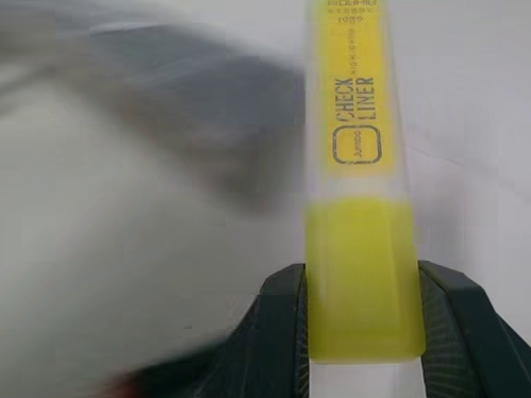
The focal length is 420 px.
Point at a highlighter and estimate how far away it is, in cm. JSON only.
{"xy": [357, 179], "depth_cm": 9.8}
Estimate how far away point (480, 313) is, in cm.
7.0
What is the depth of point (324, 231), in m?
0.093
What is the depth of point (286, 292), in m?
0.076
